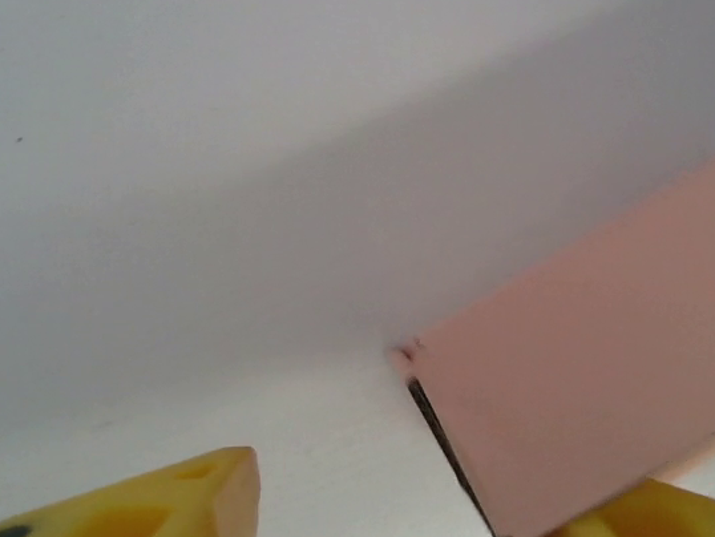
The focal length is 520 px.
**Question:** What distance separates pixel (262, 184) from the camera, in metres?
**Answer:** 0.203m

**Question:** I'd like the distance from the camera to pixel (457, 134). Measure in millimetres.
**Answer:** 205mm

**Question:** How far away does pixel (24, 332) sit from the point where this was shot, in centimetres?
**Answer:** 19.7cm

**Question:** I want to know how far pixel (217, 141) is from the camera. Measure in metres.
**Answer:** 0.206m

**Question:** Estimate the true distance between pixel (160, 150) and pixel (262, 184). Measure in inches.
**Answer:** 1.7in

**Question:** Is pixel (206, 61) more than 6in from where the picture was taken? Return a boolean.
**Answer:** true

